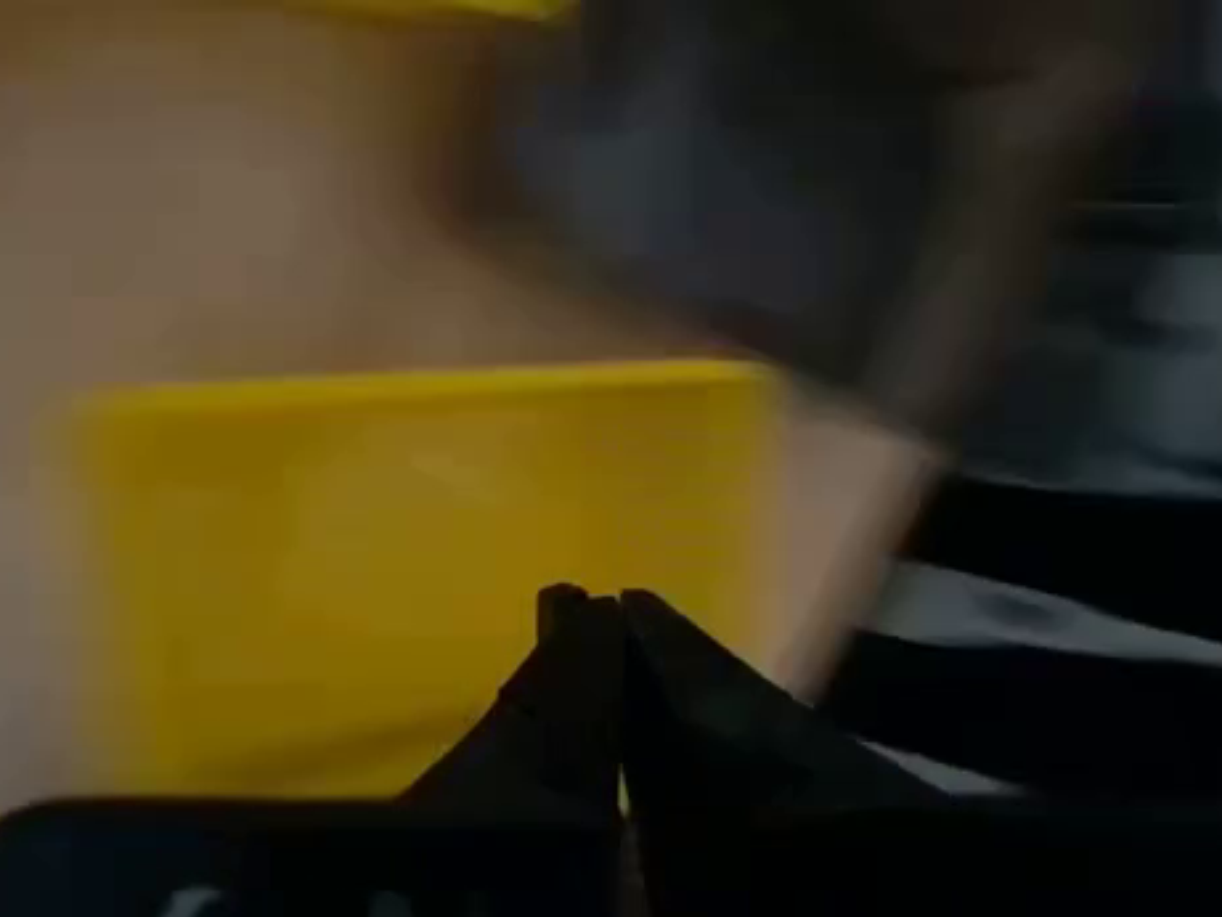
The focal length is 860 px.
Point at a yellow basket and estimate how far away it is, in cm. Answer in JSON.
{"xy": [340, 518], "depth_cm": 23.5}
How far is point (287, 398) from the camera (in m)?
0.22
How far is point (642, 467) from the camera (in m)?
0.27
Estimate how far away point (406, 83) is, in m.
0.22
